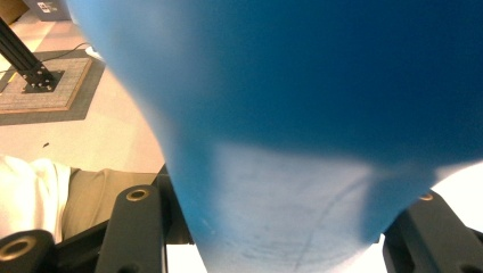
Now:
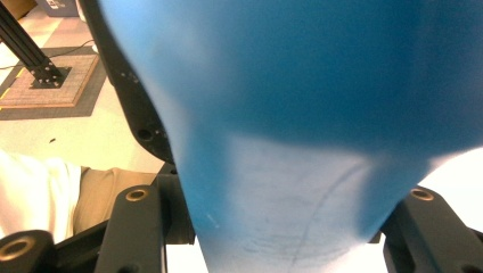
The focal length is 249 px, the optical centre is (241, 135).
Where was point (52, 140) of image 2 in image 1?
[46, 145]
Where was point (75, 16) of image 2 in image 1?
[68, 19]
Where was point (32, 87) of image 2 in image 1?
[24, 91]
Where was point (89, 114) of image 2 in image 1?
[83, 117]
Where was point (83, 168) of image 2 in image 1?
[73, 170]
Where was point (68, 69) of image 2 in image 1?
[61, 73]
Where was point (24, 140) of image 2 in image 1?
[17, 145]
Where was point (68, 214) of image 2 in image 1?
[57, 215]
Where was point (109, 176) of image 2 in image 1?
[100, 177]
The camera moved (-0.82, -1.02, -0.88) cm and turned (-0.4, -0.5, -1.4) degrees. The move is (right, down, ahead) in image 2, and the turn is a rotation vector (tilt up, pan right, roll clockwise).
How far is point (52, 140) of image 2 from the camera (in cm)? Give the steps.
Same point in image 1: (46, 145)
Lens distortion: small
With the camera's turn undone = (46, 145) rotated by (0.4, 0.5, 1.4) degrees = (49, 138)
Parallax in x = 49 - 52 = -3 px, too small to triangulate
Estimated depth ~ 116.2 cm
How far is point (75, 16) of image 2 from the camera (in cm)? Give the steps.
Same point in image 1: (68, 19)
Lens distortion: small
With the camera's turn undone = (68, 19) rotated by (0.4, 0.5, 1.4) degrees = (74, 13)
Parallax in y = 13 - 16 = -3 px, too small to triangulate
Estimated depth ~ 178.7 cm
